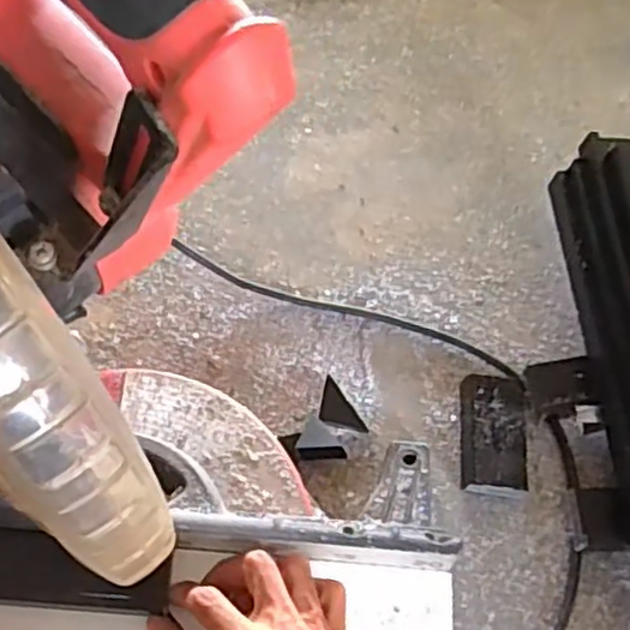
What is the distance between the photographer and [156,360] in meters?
0.648

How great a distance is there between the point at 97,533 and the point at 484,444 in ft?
1.398

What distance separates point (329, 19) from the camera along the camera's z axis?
2.804 ft

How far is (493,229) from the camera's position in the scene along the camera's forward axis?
738mm

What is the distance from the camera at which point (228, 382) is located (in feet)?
2.114

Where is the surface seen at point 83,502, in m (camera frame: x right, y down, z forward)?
(-0.069, 0.056, 0.220)

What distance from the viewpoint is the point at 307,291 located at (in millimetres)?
693

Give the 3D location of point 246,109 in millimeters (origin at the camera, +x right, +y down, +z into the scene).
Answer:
(-20, -53, 216)

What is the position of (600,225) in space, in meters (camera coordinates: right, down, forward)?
(0.220, -0.064, 0.668)

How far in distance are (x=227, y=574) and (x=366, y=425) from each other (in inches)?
8.20

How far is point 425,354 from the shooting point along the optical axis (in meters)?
0.670

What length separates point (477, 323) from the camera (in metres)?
0.688

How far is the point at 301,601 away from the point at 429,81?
1.824 ft

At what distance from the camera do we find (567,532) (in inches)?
23.61

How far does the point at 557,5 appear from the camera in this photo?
2.883 feet

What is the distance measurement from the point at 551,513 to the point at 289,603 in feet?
0.867
